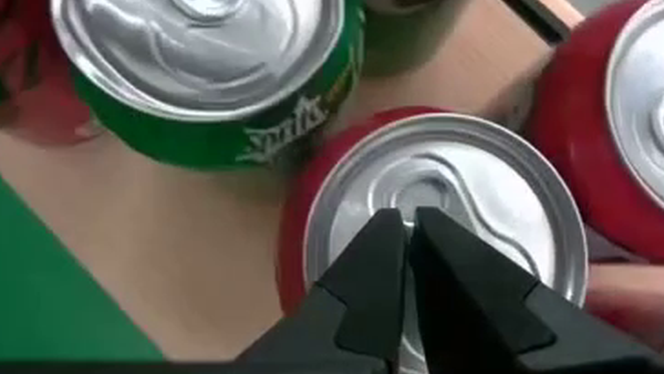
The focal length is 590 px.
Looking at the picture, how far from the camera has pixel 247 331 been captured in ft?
0.751

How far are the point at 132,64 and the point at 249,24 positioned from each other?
0.076 feet

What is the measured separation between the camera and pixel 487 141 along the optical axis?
116 mm

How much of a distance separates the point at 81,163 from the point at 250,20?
14.5 centimetres

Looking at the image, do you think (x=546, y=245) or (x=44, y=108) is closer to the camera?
(x=546, y=245)

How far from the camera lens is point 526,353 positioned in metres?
0.061

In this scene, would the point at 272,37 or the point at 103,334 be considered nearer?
the point at 272,37

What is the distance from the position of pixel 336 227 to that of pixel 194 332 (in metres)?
0.135

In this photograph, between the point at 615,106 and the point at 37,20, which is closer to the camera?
the point at 615,106

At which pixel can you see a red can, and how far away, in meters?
(491, 188), 0.114 meters

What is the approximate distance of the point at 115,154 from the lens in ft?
0.761

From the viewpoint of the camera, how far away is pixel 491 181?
11.5 centimetres

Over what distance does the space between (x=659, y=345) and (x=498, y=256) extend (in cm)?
9.5

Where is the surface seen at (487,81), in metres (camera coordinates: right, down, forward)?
(0.065, -0.044, 0.241)

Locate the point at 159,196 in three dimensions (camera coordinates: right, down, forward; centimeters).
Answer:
(-6.6, 0.3, 23.1)

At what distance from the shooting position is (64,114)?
0.634 ft

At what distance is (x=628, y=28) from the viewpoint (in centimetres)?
11.8

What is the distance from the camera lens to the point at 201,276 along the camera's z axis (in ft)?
0.754
